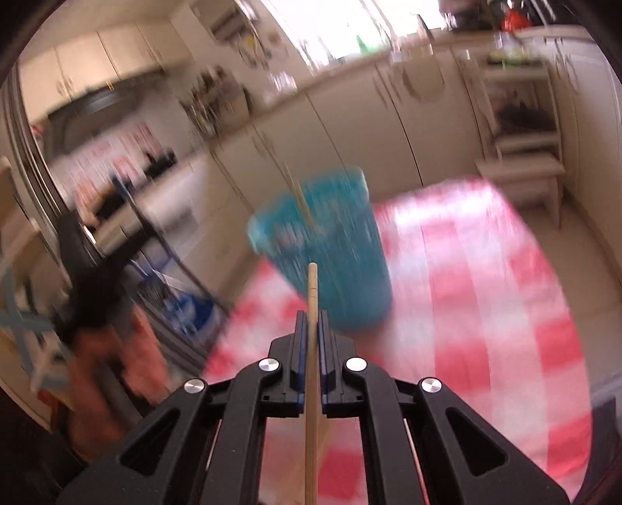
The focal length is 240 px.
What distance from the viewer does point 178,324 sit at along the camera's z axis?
2.307ft

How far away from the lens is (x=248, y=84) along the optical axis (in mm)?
1430

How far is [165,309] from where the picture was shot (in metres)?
0.80

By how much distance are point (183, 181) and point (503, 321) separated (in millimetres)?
1469

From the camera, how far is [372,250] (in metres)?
0.23

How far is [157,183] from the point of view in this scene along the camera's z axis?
1035 millimetres

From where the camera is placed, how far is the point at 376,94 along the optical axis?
0.88 m

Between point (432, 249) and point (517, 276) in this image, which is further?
point (432, 249)

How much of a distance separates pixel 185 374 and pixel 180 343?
0.369ft

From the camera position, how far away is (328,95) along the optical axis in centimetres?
95.2

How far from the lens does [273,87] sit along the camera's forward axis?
1136 millimetres

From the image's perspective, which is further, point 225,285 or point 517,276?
point 225,285

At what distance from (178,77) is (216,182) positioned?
1244 millimetres

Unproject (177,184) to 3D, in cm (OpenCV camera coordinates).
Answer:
(-76.0, -42.6, 115.0)

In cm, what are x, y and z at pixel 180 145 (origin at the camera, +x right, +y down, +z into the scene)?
(-114.4, -98.8, 167.5)

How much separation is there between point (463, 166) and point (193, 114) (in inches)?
79.24

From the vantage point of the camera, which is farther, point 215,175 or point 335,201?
point 215,175

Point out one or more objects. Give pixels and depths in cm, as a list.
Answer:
- wooden chopstick [312,287]: 14.5 cm
- basket [331,248]: 20.2 cm
